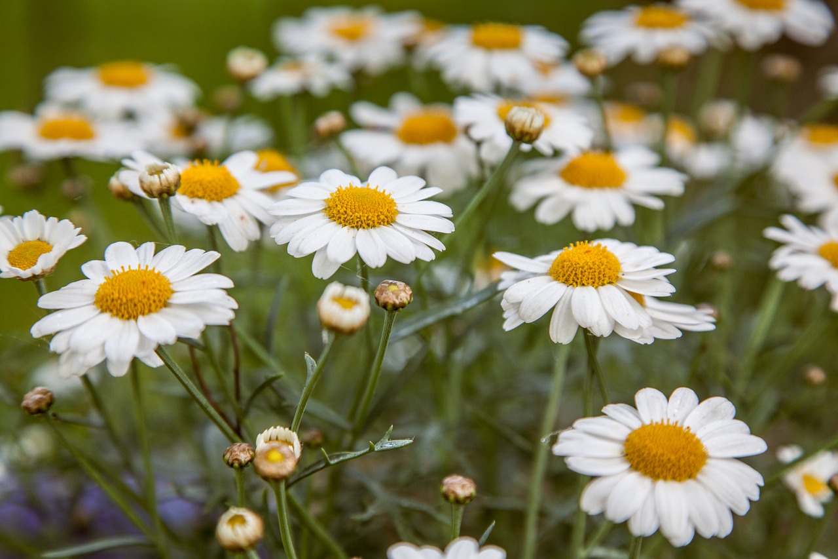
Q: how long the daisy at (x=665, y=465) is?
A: 4 cm
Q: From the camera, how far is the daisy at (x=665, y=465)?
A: 19 cm
